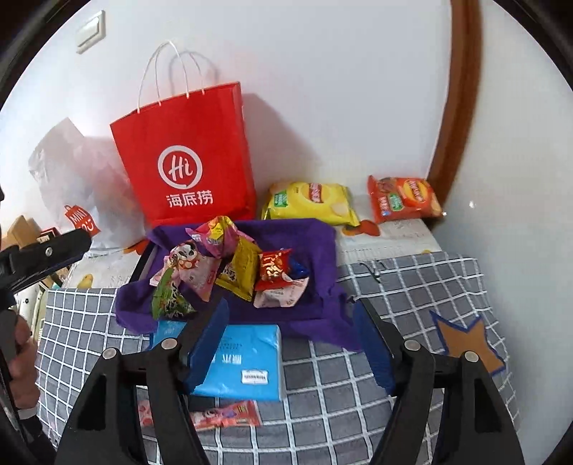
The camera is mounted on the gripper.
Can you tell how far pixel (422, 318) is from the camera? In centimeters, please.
28.0
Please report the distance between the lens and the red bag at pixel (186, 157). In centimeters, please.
31.3
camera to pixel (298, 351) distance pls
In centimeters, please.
26.3
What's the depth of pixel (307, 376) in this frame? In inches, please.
9.4
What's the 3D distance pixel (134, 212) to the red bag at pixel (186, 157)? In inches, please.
7.7
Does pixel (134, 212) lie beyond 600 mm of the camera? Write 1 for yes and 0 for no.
0
